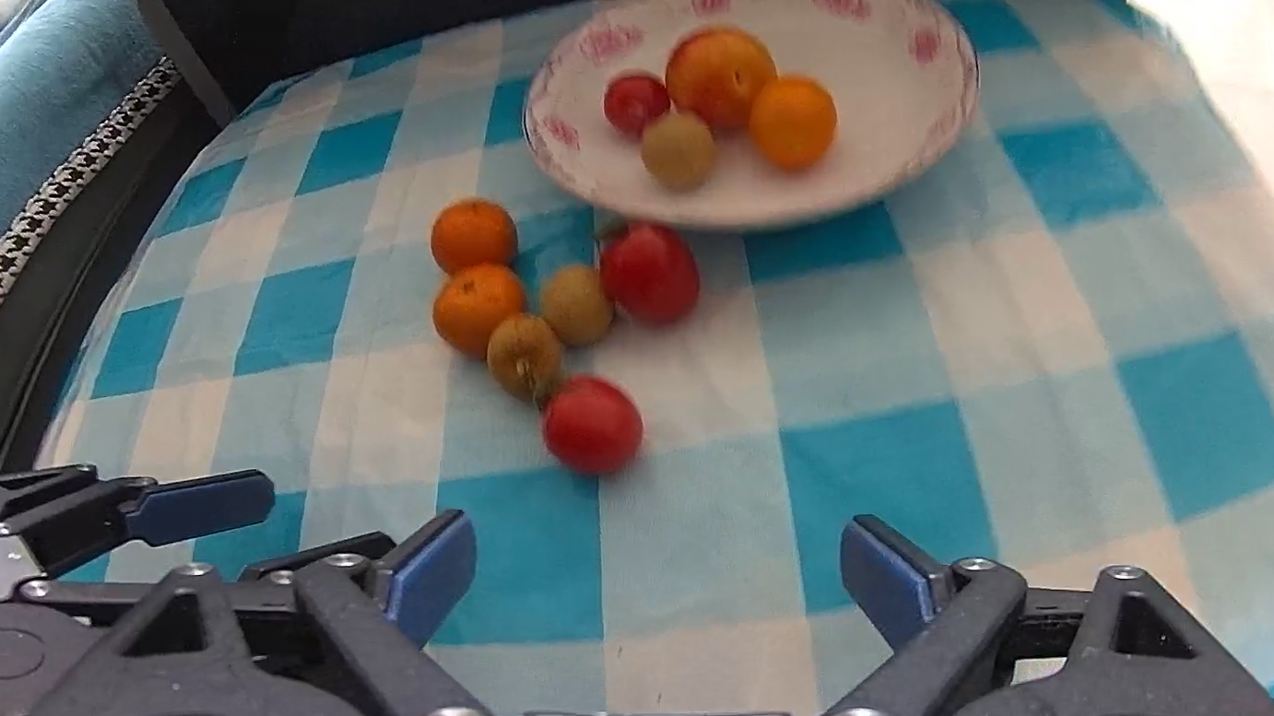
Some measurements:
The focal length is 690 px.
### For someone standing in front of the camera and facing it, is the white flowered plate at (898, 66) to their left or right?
left

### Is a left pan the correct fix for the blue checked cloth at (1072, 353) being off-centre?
no

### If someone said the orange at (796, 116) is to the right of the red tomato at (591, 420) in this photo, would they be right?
yes

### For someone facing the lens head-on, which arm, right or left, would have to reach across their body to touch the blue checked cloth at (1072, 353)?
right

